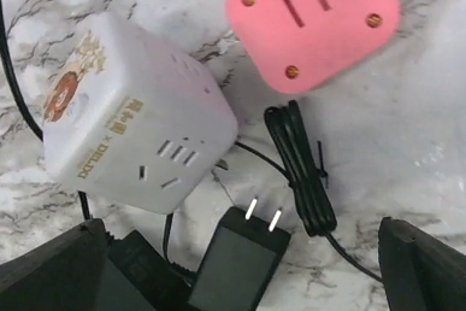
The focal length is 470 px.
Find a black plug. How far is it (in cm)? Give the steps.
Position in the image: (248, 247)
Opposite edges: (210, 246), (271, 276)
Size in the image = √((271 − 210)² + (276 − 246)²) = 68 px
Real size ≈ 3.3 cm
Distance from the camera = focal length × real size ÷ size in the image = 470 × 3.3 ÷ 68 = 22.8 cm
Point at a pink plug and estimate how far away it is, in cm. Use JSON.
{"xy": [314, 10], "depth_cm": 19.7}
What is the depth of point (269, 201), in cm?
24.1
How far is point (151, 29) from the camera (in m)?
0.231
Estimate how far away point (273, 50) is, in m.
0.205
